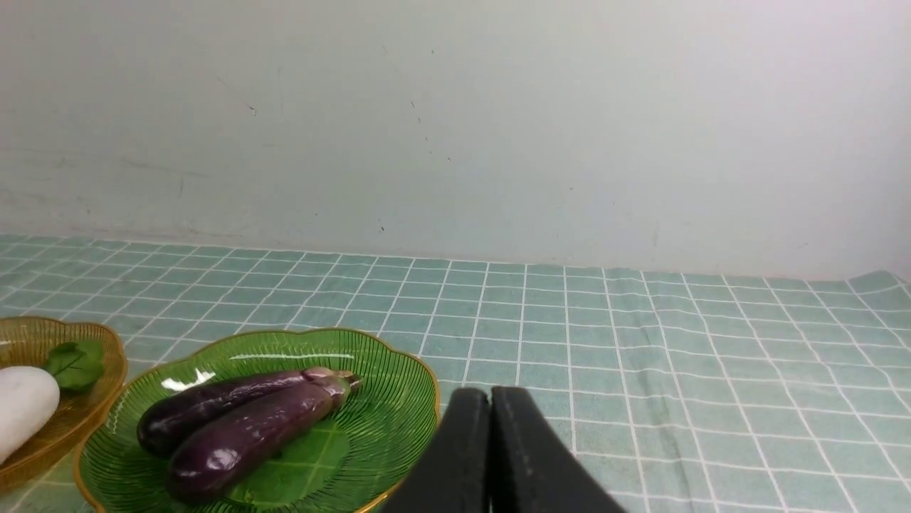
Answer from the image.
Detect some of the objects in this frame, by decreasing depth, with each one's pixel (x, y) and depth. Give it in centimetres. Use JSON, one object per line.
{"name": "brown bowl", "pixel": [25, 340], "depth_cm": 58.4}
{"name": "green leafy vegetable", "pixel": [75, 367], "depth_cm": 54.9}
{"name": "white oval object", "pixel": [30, 396], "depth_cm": 49.2}
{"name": "green plate", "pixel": [350, 462], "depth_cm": 48.4}
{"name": "purple eggplant", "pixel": [169, 421], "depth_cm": 47.1}
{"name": "purple eggplant", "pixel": [224, 452], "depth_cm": 43.7}

